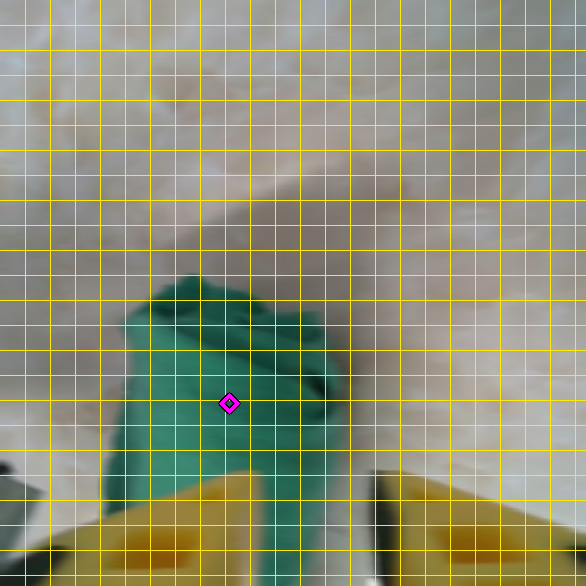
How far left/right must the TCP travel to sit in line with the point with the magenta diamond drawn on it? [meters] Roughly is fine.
left by 0.03
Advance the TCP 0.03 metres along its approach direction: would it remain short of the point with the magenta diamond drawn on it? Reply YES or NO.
YES.
